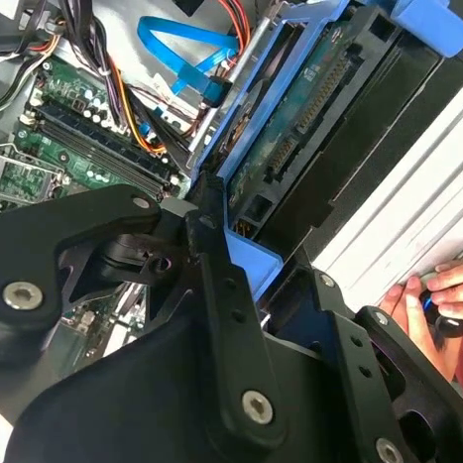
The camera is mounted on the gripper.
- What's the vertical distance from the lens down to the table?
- 396 mm
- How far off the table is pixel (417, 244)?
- 0 mm
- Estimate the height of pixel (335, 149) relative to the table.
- 277 mm
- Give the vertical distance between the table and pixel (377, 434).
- 350 mm
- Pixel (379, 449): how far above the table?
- 353 mm
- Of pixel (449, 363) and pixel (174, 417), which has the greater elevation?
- pixel (174, 417)
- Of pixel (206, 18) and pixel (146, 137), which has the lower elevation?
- pixel (206, 18)
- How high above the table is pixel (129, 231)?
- 304 mm
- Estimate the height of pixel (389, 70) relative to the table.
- 277 mm
